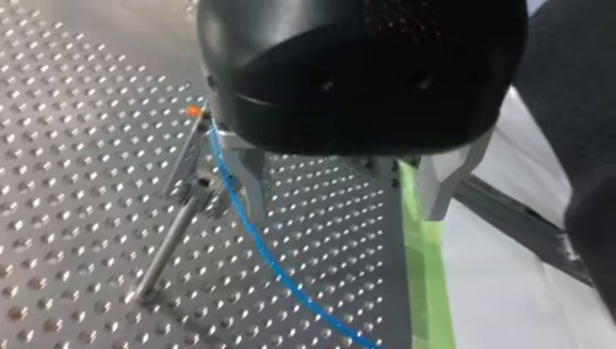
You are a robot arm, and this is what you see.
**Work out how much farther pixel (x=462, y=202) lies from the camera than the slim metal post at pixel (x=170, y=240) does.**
Approximately 13.3 inches.

